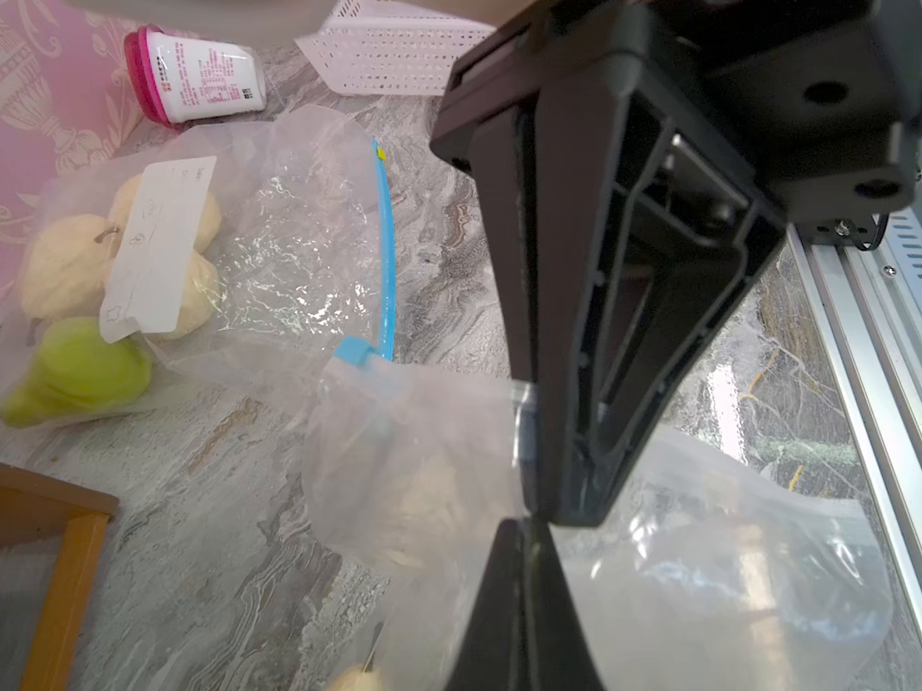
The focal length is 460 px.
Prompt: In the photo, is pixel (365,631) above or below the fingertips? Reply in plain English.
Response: Pixel (365,631) appears below the fingertips in the photo.

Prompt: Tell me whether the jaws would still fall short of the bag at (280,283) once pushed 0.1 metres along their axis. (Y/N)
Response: Y.

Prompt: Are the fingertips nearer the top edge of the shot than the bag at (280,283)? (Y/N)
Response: N.

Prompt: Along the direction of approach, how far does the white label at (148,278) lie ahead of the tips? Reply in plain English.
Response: Approximately 0.202 metres.

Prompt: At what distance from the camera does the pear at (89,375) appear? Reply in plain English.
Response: That's 0.308 metres.

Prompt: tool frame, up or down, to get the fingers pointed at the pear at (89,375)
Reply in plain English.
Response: Move down.

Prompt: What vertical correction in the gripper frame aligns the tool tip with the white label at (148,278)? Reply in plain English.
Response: The gripper should go 0.046 metres down.

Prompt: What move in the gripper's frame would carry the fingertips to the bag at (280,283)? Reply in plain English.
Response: You'd move 0.222 metres to the left, 0.106 metres down and 0.310 metres forward.

